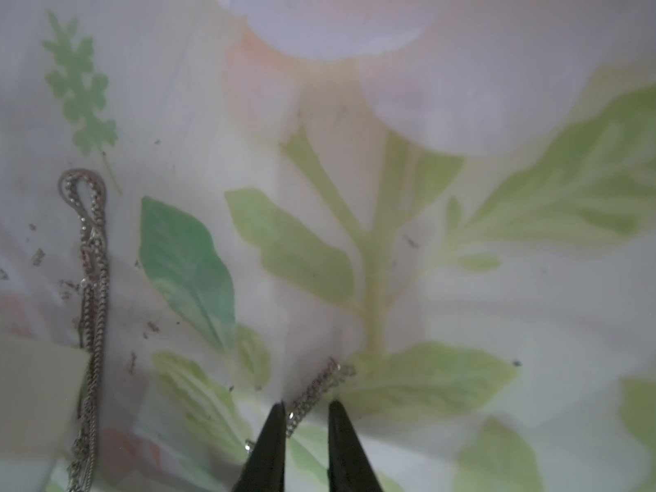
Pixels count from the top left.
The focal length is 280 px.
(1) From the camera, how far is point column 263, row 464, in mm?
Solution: 63
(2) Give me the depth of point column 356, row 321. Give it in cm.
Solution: 8.7
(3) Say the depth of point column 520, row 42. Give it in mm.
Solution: 66
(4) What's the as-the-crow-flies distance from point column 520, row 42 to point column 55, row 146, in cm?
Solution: 13.6
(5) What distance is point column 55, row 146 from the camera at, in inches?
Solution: 3.4
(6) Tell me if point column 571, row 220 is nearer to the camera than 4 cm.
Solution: No.
